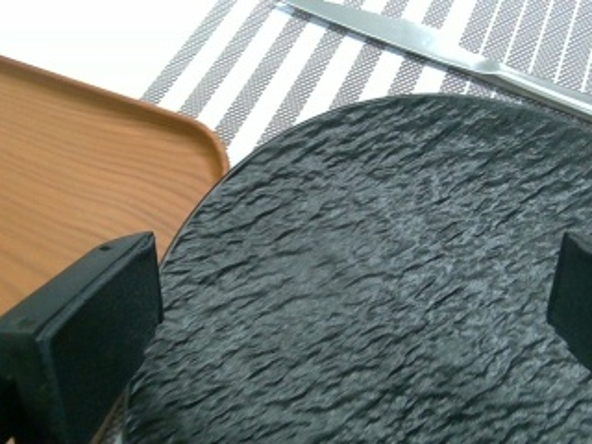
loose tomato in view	No
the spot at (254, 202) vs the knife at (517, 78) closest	spot at (254, 202)
